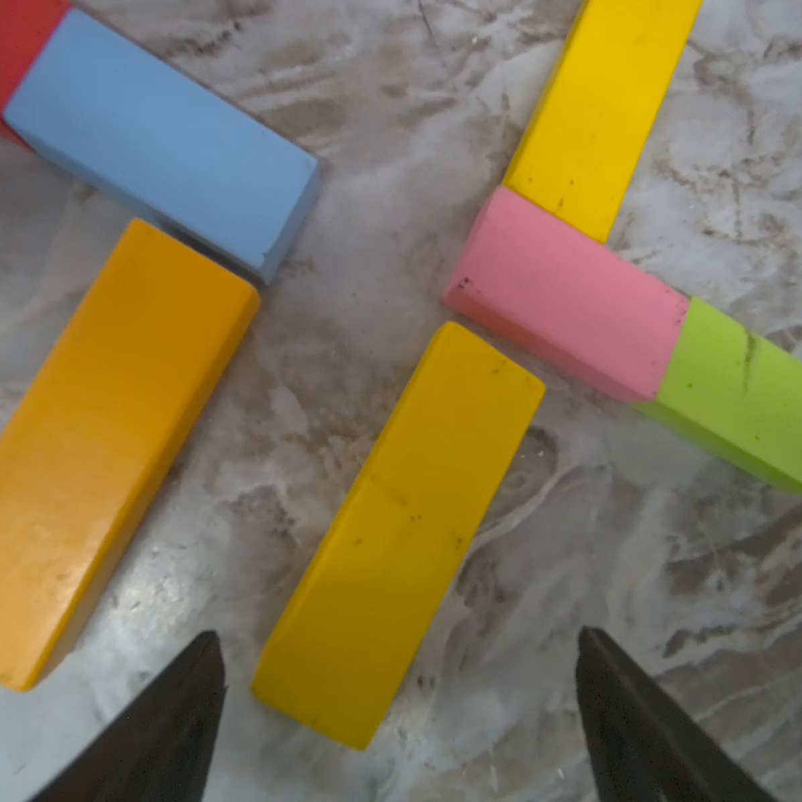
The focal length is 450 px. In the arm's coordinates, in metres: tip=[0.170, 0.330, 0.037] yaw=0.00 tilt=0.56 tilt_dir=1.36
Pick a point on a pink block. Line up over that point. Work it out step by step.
Pink block: pixel (561, 291)
Spot straight below the gripper: (401, 640)
Error right in the picture ≈ 0.040 m
Error up in the picture ≈ 0.078 m
Picture right, in the arm's axes = (cos(yaw), sin(yaw)) = (cos(0.00), sin(0.00)) = (1.000, 0.000)
Picture up, in the arm's axes = (-sin(yaw), cos(yaw)) = (0.000, 1.000)
Move = error right × picture right + error up × picture up = 0.040 × (1.000, 0.000) + 0.078 × (0.000, 1.000) = (0.040, 0.078) m
Goal = tip + move = (0.170, 0.330) + (0.040, 0.078) = (0.210, 0.408) m
Length of the move = √(0.040² + 0.078²) = 0.088 m
Lined up already (within 0.02 m)? 0.088 ≥ 0.02, so no
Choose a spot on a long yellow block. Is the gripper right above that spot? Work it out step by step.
Long yellow block: pixel (396, 535)
Spot straight below the gripper: (401, 640)
Error right in the picture ≈ -0.002 m
Error up in the picture ≈ 0.022 m
Picture right, in the arm's axes = (cos(yaw), sin(yaw)) = (cos(0.00), sin(0.00)) = (1.000, 0.000)
Picture up, in the arm's axes = (-sin(yaw), cos(yaw)) = (0.000, 1.000)
Move = error right × picture right + error up × picture up = -0.002 × (1.000, 0.000) + 0.022 × (0.000, 1.000) = (-0.002, 0.022) m
Goal = tip + move = (0.170, 0.330) + (-0.002, 0.022) = (0.168, 0.352) m
Length of the move = √((-0.002)² + 0.022²) = 0.022 m
Lined up (within 0.02 m)? 0.022 ≥ 0.02, so no
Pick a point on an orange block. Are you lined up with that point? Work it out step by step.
Orange block: pixel (69, 458)
Spot straight below the gripper: (401, 640)
Error right in the picture ≈ -0.070 m
Error up in the picture ≈ 0.038 m
Picture right, in the arm's axes = (cos(yaw), sin(yaw)) = (cos(0.00), sin(0.00)) = (1.000, 0.000)
Picture up, in the arm's axes = (-sin(yaw), cos(yaw)) = (0.000, 1.000)
Move = error right × picture right + error up × picture up = -0.070 × (1.000, 0.000) + 0.038 × (0.000, 1.000) = (-0.070, 0.038) m
Goal = tip + move = (0.170, 0.330) + (-0.070, 0.038) = (0.100, 0.368) m
Length of the move = √((-0.070)² + 0.038²) = 0.080 m
Lined up (within 0.02 m)? 0.080 ≥ 0.02, so no
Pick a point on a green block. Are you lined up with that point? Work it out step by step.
Green block: pixel (757, 396)
Spot straight below the gripper: (401, 640)
Error right in the picture ≈ 0.097 m
Error up in the picture ≈ 0.054 m
Picture right, in the arm's axes = (cos(yaw), sin(yaw)) = (cos(0.00), sin(0.00)) = (1.000, 0.000)
Picture up, in the arm's axes = (-sin(yaw), cos(yaw)) = (0.000, 1.000)
Move = error right × picture right + error up × picture up = 0.097 × (1.000, 0.000) + 0.054 × (0.000, 1.000) = (0.097, 0.054) m
Goal = tip + move = (0.170, 0.330) + (0.097, 0.054) = (0.267, 0.384) m
Length of the move = √(0.097² + 0.054²) = 0.111 m
Lined up (within 0.02 m)? 0.111 ≥ 0.02, so no
